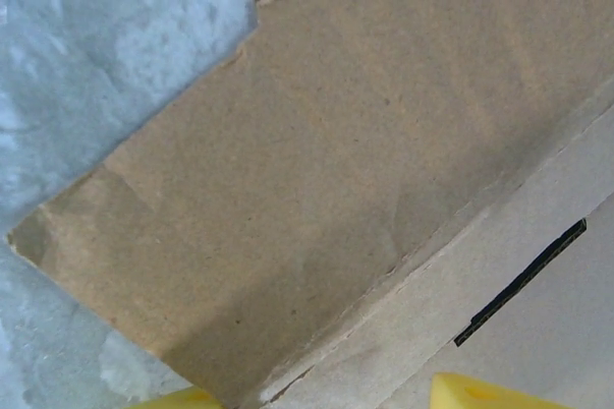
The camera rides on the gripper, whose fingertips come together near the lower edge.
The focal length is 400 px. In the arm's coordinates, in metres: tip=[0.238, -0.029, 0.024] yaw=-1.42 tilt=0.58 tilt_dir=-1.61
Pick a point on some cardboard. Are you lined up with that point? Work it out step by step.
Cardboard: at (316, 218)
Spot straight below the gripper: (311, 363)
Error right in the picture ≈ 0.002 m
Error up in the picture ≈ 0.040 m
Picture right, in the arm's axes = (cos(yaw), sin(yaw)) = (cos(-1.42), sin(-1.42)) = (0.150, -0.989)
Picture up, in the arm's axes = (-sin(yaw), cos(yaw)) = (0.989, 0.150)
Move = error right × picture right + error up × picture up = 0.002 × (0.150, -0.989) + 0.040 × (0.989, 0.150) = (0.040, 0.004) m
Target = tip + move = (0.238, -0.029) + (0.040, 0.004) = (0.278, -0.025) m
Distance to move = √(0.040² + 0.004²) = 0.040 m
Lined up (within 0.02 m)? 0.040 ≥ 0.02, so no
